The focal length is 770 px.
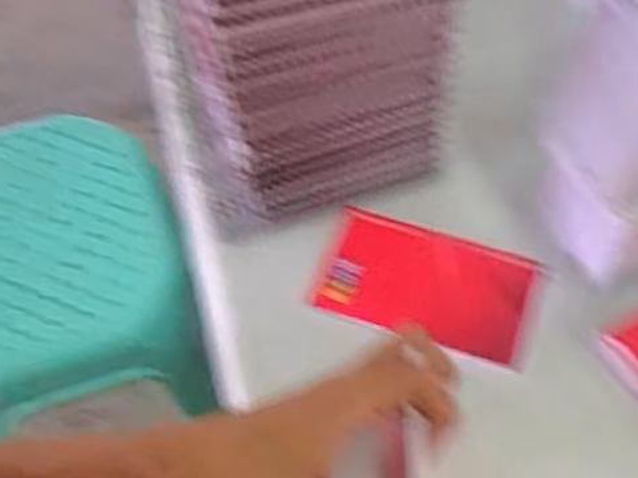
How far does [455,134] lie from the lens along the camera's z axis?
495 mm

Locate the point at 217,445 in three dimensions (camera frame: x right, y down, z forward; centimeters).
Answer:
(-4.6, 9.6, 35.4)

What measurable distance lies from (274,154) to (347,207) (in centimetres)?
7.0

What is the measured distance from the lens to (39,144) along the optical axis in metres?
0.858

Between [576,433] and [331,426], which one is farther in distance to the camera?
[576,433]

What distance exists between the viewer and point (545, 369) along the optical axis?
1.385 ft

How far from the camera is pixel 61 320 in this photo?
743mm

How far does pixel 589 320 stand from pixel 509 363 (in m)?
0.054

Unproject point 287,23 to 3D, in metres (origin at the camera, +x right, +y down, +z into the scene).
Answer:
(-0.014, -0.103, 0.384)

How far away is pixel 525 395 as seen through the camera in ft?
1.364

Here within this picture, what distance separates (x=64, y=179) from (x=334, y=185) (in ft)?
1.441

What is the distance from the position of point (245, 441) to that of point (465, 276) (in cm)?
18.0

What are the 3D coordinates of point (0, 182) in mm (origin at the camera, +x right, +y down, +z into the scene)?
(-321, -55, 825)

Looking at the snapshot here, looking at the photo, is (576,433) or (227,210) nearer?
(576,433)

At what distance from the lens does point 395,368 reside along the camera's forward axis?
34.5 cm

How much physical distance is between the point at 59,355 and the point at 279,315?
35.2cm

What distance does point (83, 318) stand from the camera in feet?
2.440

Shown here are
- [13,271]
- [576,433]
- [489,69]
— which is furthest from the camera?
[13,271]

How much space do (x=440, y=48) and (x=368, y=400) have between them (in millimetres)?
202

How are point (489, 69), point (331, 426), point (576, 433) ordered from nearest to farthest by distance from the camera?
point (331, 426), point (576, 433), point (489, 69)

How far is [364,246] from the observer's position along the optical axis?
0.479m

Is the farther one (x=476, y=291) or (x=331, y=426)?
(x=476, y=291)

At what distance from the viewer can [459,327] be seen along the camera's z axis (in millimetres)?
442
